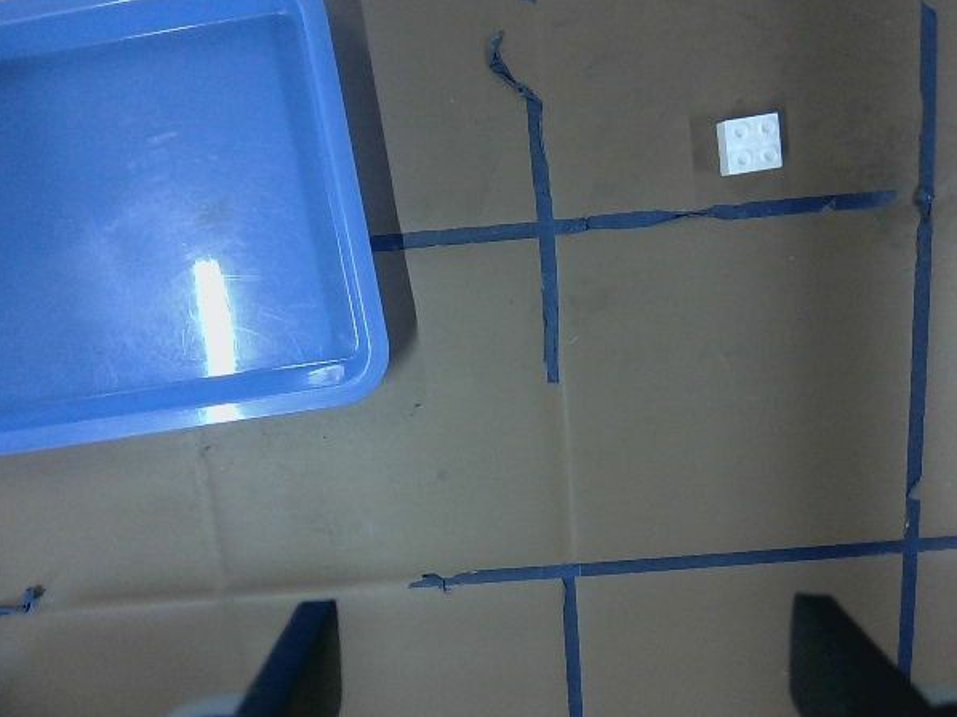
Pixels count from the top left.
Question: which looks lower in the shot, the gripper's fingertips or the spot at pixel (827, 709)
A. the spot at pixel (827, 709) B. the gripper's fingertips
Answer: A

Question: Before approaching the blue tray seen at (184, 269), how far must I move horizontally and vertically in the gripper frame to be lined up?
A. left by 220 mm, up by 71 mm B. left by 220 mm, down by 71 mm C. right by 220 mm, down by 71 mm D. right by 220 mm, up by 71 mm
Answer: A

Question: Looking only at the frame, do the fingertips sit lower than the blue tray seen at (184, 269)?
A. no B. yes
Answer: B

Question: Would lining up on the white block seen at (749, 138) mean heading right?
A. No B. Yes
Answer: B

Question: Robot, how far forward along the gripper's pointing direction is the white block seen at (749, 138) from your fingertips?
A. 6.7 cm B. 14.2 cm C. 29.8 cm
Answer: C

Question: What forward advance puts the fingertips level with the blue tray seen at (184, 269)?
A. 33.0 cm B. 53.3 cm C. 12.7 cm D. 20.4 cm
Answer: A

